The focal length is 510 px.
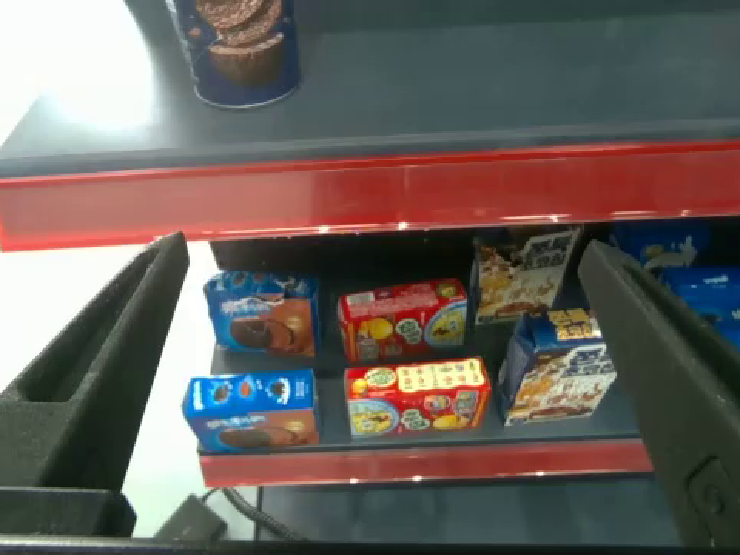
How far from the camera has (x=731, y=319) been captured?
1.816 ft

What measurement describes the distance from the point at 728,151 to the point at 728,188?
0.02 meters

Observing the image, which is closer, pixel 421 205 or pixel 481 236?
pixel 421 205

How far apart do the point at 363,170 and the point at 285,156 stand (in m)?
0.04

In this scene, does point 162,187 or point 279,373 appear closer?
point 162,187

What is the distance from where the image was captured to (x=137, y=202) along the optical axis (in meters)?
0.26

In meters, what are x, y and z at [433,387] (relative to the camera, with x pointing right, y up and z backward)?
(0.063, -0.110, -0.506)

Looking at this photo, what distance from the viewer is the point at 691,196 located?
0.29 metres

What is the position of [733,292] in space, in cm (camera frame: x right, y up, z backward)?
(39.7, -1.6, -56.9)

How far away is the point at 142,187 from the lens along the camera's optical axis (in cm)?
25.6

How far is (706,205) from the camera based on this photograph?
0.947 ft

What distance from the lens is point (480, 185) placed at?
0.904ft

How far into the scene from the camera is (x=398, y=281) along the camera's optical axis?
64.5 cm

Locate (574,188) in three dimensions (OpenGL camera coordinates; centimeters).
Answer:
(11.1, 4.8, -28.0)

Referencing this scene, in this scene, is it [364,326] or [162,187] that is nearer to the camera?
[162,187]

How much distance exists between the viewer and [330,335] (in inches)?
24.44

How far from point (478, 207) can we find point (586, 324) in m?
0.26

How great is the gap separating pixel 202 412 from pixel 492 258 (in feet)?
1.13

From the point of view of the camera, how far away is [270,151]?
26.5 cm

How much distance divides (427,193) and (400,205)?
0.053 feet

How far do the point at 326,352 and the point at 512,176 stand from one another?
0.39m
